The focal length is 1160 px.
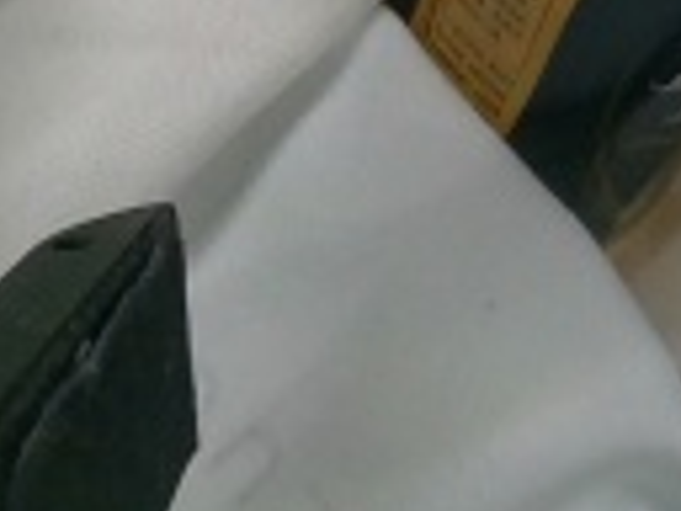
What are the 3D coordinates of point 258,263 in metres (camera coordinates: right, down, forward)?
(-0.010, 0.001, 0.150)

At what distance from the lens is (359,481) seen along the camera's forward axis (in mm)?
141

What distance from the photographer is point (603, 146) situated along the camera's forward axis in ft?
0.496

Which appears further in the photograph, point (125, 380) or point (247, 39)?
point (247, 39)

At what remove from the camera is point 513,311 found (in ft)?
0.478

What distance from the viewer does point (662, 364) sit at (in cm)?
14.4

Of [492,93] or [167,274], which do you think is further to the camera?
[492,93]

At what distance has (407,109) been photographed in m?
0.152

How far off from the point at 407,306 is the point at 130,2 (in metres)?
0.050

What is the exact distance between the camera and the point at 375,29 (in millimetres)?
153

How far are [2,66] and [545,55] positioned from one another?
65mm

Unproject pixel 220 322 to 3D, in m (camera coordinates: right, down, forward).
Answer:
(-0.015, 0.008, 0.149)

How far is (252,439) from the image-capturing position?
14.5cm

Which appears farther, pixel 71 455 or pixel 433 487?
pixel 433 487

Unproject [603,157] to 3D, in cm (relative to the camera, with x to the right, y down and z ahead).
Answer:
(3.6, -1.3, 15.4)

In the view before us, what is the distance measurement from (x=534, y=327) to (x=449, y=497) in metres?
0.024

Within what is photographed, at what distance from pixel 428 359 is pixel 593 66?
0.136 ft

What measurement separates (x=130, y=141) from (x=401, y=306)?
0.039m

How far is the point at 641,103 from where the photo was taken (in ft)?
0.466

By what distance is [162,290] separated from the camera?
9.3cm
